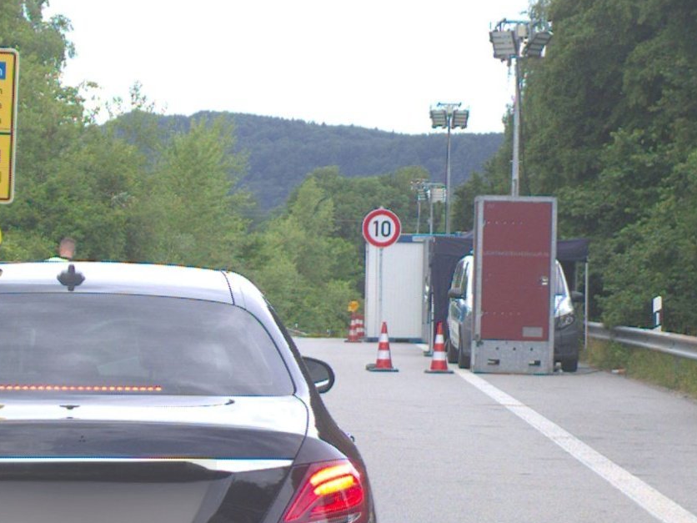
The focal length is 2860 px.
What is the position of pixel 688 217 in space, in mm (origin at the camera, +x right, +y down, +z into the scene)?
(6843, -880, 57807)

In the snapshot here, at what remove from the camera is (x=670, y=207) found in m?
59.3

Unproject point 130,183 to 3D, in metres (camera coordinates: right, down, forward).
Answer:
(-5.02, -1.80, 65.73)

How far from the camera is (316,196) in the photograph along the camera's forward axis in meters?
44.1

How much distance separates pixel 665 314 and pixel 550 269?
5.15 m

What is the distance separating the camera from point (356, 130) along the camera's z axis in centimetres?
4413

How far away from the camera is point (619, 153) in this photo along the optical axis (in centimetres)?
6255

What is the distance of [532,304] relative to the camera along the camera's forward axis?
4362cm

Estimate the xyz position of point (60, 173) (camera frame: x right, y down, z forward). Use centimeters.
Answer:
(-661, -201, 6545)

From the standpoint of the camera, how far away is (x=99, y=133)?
66372 millimetres

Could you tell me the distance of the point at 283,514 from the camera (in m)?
7.68

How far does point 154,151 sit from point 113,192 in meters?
2.31

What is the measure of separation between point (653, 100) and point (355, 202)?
63.6 ft

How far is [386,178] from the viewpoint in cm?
4408

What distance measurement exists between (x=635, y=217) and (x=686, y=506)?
140 feet

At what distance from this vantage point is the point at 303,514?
7691 millimetres

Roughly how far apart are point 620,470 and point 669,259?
1111 inches
